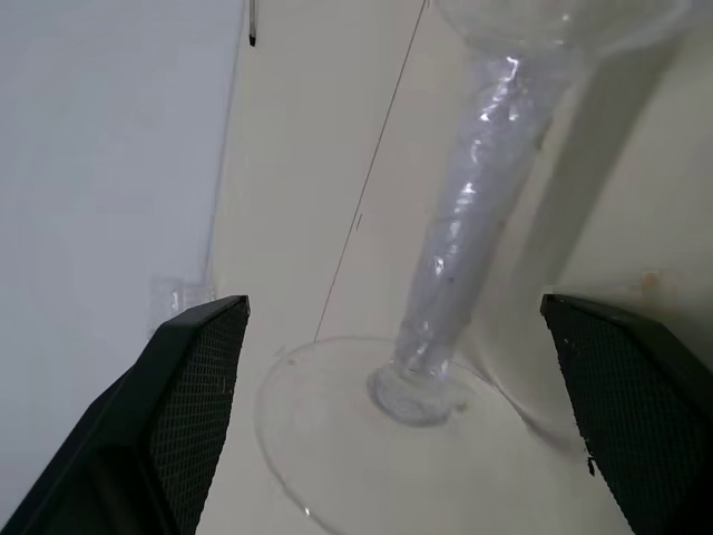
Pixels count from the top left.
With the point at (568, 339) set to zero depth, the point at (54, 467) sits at -3.3 centimetres.
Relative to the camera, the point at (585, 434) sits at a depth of 8.4 centimetres.
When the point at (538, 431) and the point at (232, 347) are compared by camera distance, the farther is the point at (538, 431).
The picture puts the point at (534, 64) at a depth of 8.3 centimetres.
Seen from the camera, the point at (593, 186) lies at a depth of 9.6 centimetres.
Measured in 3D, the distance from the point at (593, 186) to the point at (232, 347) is 8.5 centimetres.
